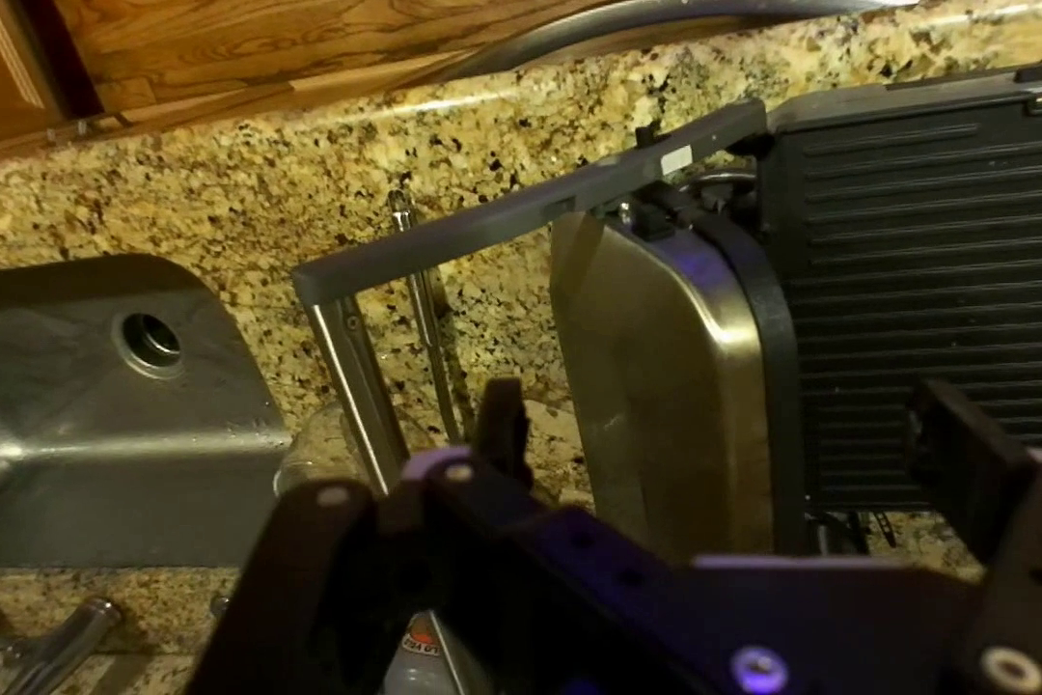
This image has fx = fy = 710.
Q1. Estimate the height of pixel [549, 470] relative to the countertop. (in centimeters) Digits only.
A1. 0.0

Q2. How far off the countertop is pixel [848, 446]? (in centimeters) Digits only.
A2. 11.5

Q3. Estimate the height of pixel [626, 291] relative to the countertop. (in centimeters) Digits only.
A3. 21.7

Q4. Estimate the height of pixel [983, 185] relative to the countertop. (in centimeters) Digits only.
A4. 11.3

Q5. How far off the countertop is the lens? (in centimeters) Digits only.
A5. 53.1

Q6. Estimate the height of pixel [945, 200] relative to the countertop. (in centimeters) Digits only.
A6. 11.4

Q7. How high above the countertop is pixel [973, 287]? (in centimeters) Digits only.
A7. 11.4

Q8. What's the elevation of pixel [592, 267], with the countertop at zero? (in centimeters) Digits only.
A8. 20.2

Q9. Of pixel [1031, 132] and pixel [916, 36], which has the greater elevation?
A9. pixel [1031, 132]

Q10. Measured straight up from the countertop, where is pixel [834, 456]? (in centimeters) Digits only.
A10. 11.4

